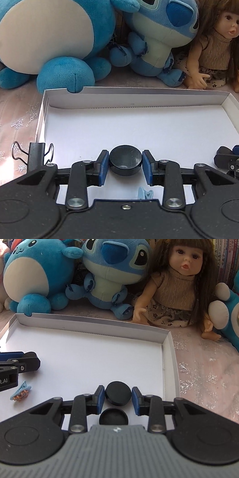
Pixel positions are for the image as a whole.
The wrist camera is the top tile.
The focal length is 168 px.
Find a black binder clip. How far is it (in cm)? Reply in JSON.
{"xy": [36, 154], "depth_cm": 12.7}
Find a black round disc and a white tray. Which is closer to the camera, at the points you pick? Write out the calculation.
Black round disc: at (125, 159), depth ~ 15.1 cm
White tray: at (149, 101), depth ~ 23.4 cm
Comparison: 15.1 < 23.4
Closer: black round disc
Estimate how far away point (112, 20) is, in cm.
21.9
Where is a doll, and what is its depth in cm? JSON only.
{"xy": [219, 46], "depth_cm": 28.9}
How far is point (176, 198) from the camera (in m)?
0.063
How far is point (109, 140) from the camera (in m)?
0.193
